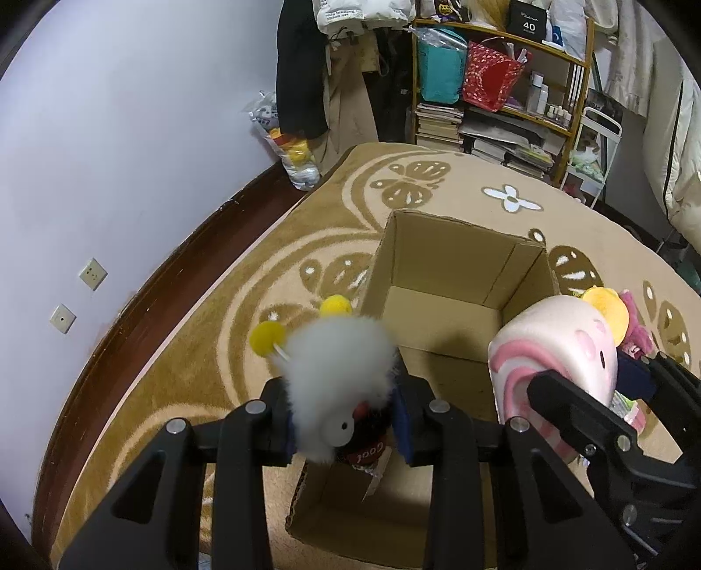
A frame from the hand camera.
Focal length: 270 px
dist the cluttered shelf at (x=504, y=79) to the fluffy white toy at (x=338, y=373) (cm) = 107.4
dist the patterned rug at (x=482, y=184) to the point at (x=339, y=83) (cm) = 77.9
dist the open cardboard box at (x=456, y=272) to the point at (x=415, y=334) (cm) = 7.5
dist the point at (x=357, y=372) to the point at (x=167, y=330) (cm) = 102.6
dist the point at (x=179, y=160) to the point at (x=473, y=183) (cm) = 96.3
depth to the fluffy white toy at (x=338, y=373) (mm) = 84
